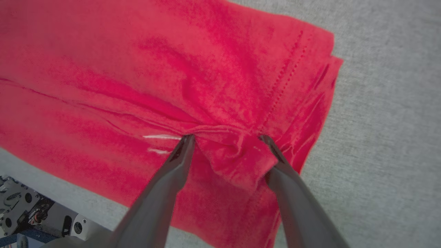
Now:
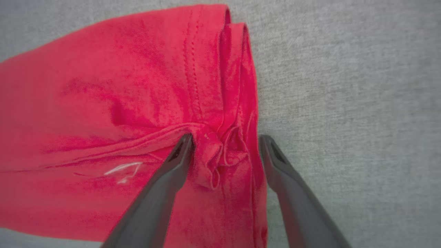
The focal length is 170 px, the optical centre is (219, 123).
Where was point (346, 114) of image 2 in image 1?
[387, 168]
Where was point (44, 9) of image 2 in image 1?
out of view
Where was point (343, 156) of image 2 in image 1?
[368, 203]
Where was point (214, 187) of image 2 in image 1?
[242, 188]
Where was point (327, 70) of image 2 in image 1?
[388, 125]
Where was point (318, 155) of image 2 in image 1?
[348, 194]
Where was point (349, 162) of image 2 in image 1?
[370, 210]
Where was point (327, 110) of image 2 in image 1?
[373, 159]
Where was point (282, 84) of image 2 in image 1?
[346, 121]
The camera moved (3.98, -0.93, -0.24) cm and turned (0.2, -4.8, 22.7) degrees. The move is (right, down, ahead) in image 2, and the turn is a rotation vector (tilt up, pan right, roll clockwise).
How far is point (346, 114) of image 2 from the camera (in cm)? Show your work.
Match in image 1: (387, 168)
Lens distortion: too large to triangulate
Depth ≈ 8.7 cm
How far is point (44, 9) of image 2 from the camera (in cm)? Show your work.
Match in image 1: out of view, so can't triangulate
Depth ≈ 11.7 cm
